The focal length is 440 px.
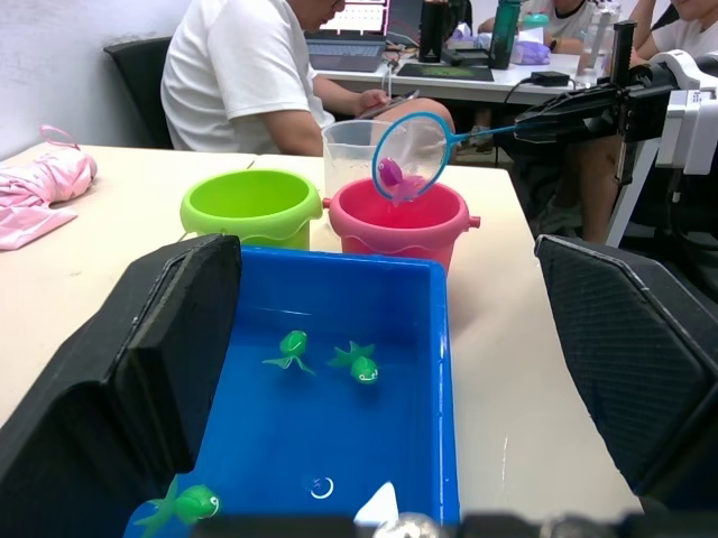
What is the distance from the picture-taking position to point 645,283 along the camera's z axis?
0.220ft

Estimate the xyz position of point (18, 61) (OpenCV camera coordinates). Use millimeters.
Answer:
(-533, -327, 691)

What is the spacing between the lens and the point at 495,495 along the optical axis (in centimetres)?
24.5

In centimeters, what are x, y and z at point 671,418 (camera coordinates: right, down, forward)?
(4.4, 2.1, 6.0)

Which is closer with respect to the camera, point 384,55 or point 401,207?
point 401,207

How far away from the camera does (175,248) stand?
7.9cm

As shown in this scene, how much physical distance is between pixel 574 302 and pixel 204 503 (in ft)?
0.690

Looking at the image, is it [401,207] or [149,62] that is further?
[149,62]

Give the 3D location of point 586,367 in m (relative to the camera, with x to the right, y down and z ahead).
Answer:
(0.042, 0.018, 0.079)

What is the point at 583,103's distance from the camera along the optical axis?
32.2 cm

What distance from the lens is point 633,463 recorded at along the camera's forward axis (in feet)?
0.222

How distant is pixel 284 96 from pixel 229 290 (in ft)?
2.777

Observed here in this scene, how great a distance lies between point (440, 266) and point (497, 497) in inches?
5.63

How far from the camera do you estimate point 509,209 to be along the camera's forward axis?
0.538m

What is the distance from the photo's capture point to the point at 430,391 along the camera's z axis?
0.722 ft

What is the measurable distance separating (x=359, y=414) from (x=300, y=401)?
3.9 centimetres

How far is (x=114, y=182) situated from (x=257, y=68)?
0.370 meters

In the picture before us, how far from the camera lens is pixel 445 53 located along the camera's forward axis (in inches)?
57.55

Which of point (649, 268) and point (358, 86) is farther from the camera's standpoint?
point (358, 86)

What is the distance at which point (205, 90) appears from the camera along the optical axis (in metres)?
0.876

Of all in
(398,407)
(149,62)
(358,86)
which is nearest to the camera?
(398,407)

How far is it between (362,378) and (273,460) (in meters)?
0.076

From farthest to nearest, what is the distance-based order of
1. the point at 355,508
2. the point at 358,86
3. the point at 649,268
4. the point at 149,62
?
1. the point at 358,86
2. the point at 149,62
3. the point at 355,508
4. the point at 649,268
